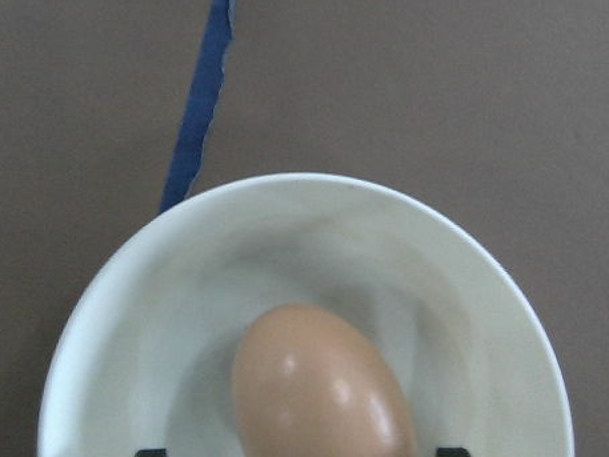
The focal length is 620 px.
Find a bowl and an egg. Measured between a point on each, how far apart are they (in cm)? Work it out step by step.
Bowl: pixel (351, 247), depth ≈ 18.5 cm
Egg: pixel (317, 393), depth ≈ 15.3 cm
Difference across the image ≈ 3.3 cm
Depth difference = 18.5 - 15.3 = 3.2 cm
Distance = √(difference across the image² + depth difference²) = √(3.3² + 3.2²) = 4.6 cm
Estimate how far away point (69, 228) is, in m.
0.196
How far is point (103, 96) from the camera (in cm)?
20.4
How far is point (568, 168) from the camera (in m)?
0.199
